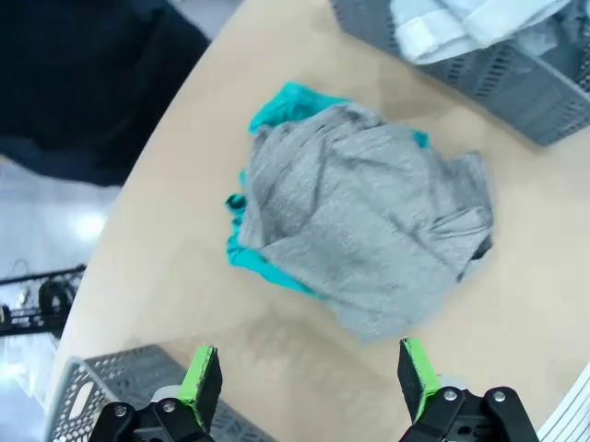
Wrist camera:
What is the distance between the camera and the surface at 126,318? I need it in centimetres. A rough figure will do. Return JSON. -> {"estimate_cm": 38}
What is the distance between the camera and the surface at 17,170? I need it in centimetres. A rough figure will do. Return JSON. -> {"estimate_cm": 168}
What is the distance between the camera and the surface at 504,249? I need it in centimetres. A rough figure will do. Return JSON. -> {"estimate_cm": 28}
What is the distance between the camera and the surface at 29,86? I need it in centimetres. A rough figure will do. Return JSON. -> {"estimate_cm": 28}
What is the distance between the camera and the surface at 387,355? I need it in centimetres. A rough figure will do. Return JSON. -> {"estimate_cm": 31}
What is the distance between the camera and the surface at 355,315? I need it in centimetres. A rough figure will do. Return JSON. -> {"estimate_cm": 27}
